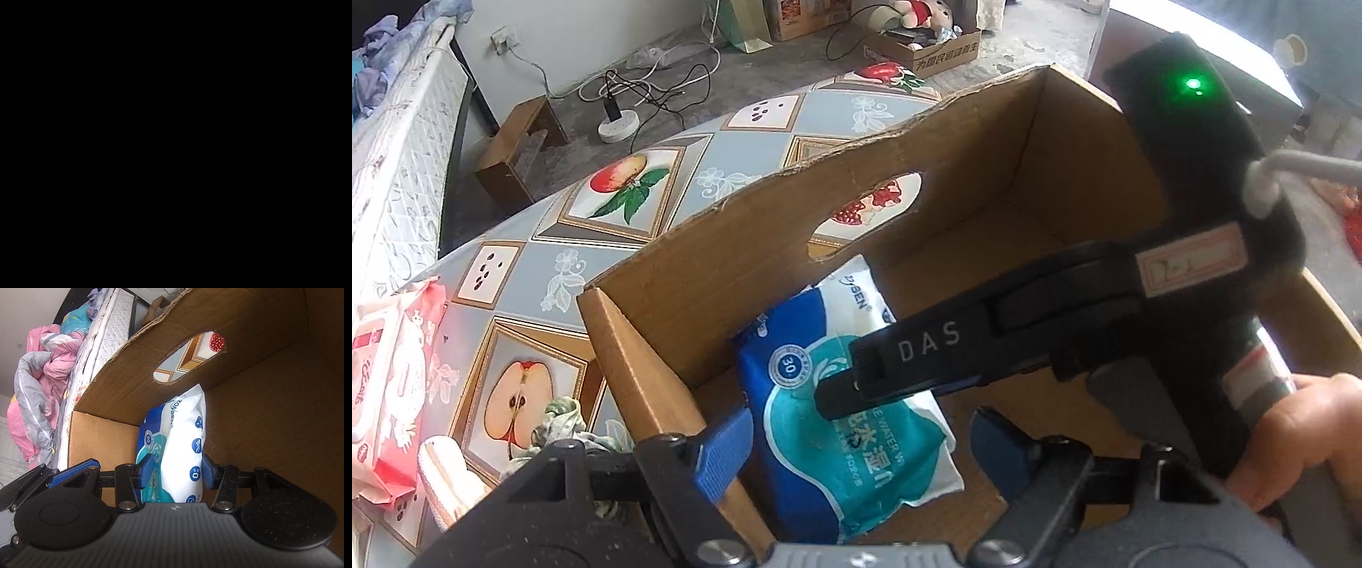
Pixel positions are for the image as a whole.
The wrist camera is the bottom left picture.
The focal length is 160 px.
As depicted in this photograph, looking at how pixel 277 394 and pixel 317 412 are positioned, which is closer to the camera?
pixel 317 412

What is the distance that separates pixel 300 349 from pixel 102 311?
3.674 ft

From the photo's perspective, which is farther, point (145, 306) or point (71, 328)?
point (145, 306)

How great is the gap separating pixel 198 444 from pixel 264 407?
0.074 meters

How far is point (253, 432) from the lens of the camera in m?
0.141

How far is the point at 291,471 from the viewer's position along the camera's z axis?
0.109 metres

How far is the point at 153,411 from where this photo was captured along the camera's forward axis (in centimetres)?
18.0

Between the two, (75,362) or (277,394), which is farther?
(75,362)

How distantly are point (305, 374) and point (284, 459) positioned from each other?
81 millimetres

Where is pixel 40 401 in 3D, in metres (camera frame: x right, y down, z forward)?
(-0.772, -0.141, 0.728)

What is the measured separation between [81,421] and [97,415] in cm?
2.1

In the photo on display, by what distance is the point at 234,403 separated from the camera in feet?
0.522

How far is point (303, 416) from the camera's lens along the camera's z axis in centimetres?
10.8

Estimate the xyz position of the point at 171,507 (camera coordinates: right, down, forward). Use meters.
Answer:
(-0.001, 0.031, 0.058)

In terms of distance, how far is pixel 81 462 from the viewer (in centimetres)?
15.9

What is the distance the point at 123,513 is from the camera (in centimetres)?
5.6

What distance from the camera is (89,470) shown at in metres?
0.082
